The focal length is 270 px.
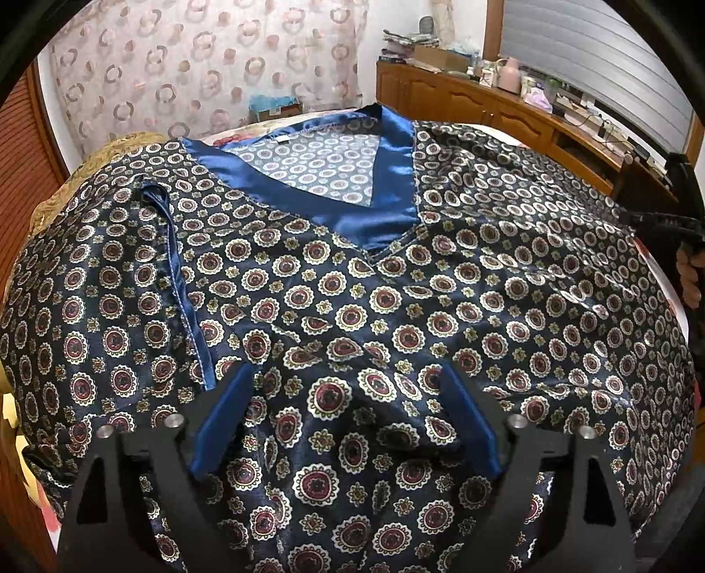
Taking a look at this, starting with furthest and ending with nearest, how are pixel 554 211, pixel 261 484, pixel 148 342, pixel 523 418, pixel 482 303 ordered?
pixel 554 211 > pixel 482 303 > pixel 148 342 > pixel 261 484 > pixel 523 418

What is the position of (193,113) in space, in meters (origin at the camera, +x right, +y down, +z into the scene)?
(-1.047, -1.266, 1.332)

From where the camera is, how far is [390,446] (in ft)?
0.29

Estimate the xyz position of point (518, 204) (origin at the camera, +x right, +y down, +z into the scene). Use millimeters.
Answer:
(152, -81, 195)

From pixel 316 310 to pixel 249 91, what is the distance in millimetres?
2039

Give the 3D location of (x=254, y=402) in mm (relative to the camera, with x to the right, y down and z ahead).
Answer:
(-40, 46, 108)

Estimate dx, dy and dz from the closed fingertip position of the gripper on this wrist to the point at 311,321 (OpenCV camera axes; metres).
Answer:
(-0.017, -0.022, 0.007)

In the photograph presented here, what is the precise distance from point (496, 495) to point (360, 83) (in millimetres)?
2407

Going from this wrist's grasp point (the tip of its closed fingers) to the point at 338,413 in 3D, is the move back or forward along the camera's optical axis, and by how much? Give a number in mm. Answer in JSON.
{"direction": "back", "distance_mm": 38}

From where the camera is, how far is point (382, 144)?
26.5 centimetres

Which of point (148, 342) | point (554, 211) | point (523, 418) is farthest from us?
point (554, 211)

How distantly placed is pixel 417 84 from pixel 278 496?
2.09 meters

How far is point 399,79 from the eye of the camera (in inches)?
59.14

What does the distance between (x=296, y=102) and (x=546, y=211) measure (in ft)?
6.13

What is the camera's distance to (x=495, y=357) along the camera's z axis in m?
0.13

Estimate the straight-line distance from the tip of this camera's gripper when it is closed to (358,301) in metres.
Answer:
0.04

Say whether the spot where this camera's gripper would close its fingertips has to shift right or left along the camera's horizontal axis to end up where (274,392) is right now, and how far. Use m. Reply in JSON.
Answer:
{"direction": "left", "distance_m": 0.030}

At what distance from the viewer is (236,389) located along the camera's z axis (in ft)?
0.30

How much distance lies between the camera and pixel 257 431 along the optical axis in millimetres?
100

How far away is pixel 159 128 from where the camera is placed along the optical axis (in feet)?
4.16

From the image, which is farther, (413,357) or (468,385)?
(413,357)

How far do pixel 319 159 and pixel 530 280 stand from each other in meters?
0.22

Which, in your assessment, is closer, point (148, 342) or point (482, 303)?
point (148, 342)

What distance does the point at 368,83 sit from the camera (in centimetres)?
170.1

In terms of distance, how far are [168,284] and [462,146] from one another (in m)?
0.33

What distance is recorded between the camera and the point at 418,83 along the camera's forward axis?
139.1cm

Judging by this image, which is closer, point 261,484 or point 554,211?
point 261,484
